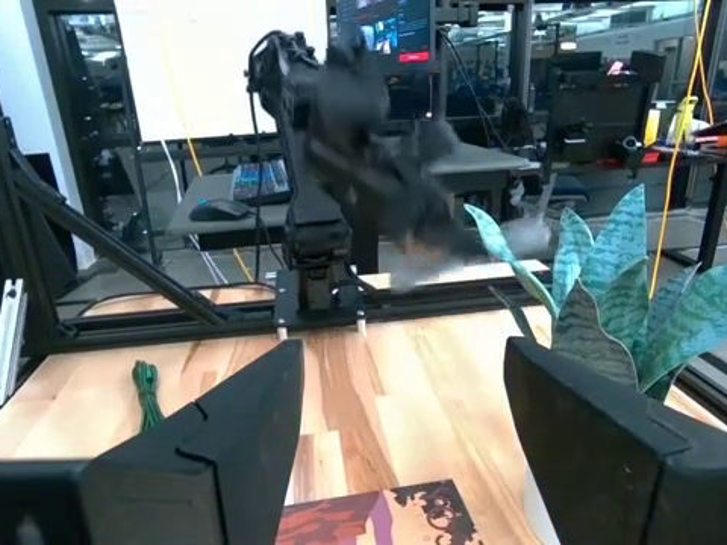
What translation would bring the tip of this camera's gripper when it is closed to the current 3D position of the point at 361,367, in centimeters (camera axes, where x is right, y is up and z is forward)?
(-1.3, -9.3, 47.0)

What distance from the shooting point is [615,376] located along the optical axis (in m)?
0.272

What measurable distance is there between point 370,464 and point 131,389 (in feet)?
0.978

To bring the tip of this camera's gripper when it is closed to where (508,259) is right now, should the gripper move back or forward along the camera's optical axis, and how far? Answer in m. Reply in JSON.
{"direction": "forward", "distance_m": 0.200}

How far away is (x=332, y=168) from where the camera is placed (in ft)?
1.598

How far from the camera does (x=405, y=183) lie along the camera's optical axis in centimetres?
46.2

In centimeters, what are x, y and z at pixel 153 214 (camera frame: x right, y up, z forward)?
(-144.6, 40.2, 336.9)

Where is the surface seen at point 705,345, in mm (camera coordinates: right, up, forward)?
(194, -42, 275)

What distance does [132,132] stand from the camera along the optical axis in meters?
3.115

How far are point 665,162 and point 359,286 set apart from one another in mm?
2250

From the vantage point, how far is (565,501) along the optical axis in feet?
0.264

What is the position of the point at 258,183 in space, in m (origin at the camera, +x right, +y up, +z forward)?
(-0.243, 0.205, 1.134)

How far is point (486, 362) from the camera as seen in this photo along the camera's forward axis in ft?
1.888

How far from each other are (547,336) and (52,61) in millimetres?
3719

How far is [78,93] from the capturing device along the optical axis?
3272 mm

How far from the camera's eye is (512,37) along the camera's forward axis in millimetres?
3451

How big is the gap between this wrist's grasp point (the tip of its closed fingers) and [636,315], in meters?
0.233

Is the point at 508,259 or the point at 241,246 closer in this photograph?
the point at 508,259

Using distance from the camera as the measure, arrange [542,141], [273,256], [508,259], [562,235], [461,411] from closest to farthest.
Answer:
[508,259] < [562,235] < [461,411] < [273,256] < [542,141]

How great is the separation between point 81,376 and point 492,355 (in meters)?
0.496

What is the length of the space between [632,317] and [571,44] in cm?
389.3

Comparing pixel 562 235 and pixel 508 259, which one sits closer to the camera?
pixel 508 259

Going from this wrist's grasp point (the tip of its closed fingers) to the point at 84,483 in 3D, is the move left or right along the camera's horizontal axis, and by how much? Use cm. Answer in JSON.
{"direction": "left", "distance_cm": 3.0}

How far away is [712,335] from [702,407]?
266 mm

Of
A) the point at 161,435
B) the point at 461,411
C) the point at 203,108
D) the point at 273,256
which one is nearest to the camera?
the point at 161,435

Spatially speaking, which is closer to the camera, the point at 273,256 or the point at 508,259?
the point at 508,259

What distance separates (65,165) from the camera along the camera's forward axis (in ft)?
10.743
